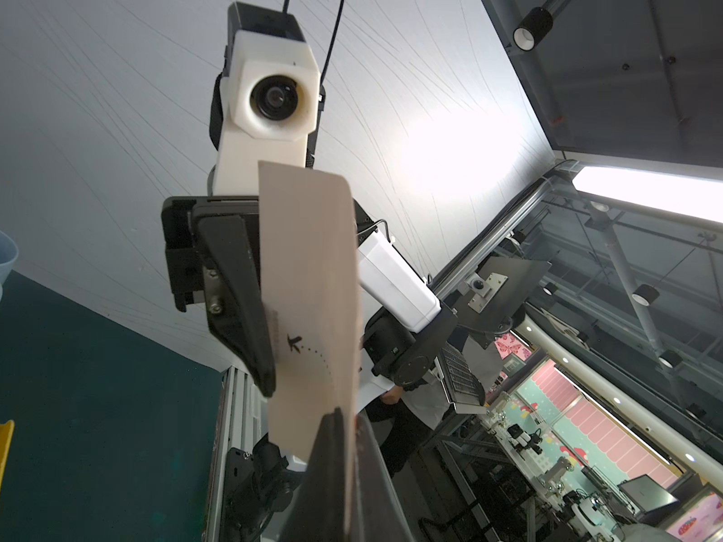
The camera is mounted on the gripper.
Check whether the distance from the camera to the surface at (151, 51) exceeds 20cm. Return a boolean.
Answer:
True
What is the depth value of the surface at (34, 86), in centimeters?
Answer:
45.2cm.
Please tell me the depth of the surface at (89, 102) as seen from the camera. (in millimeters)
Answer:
485mm.
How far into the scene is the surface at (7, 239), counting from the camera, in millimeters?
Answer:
423mm.
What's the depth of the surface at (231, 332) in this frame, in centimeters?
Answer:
16.0cm.
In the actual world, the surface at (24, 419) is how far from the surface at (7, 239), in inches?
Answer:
9.7in.
